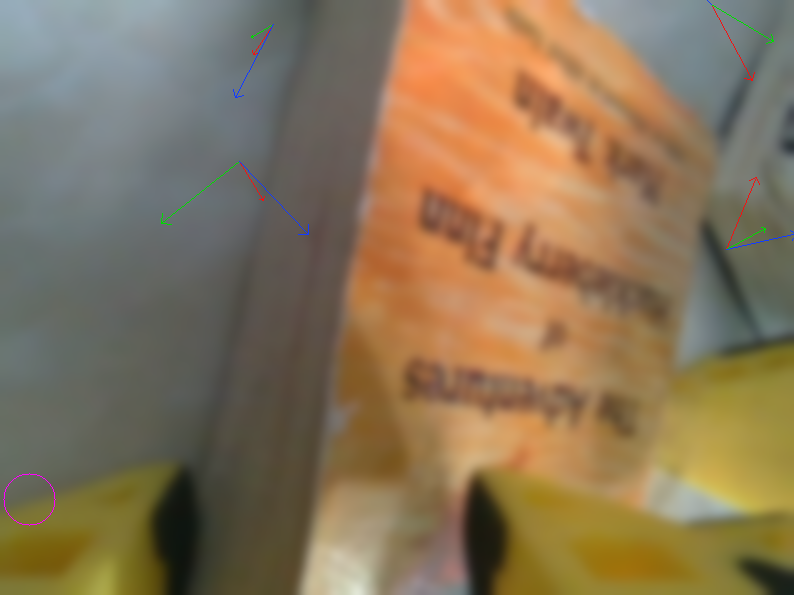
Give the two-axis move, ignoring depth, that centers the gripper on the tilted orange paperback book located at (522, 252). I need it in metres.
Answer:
right by 0.032, up by 0.031
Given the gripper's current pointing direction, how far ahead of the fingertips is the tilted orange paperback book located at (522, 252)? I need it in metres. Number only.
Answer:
0.023
